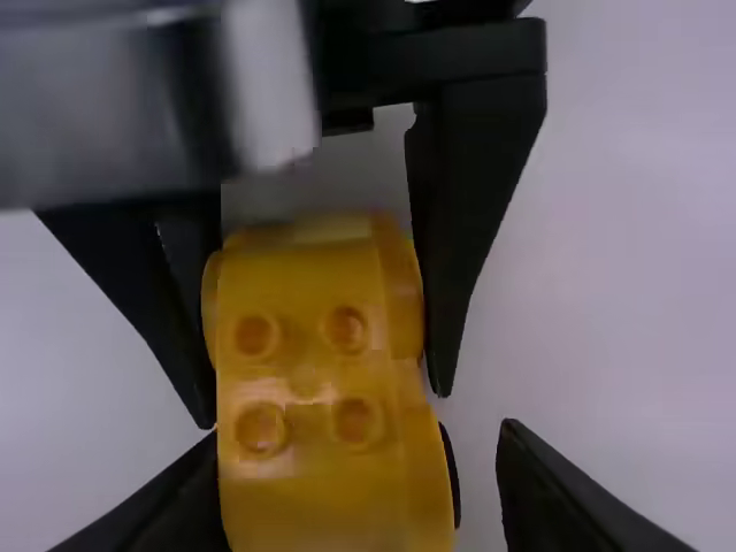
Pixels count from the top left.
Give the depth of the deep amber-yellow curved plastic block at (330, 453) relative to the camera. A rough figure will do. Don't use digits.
Eight centimetres
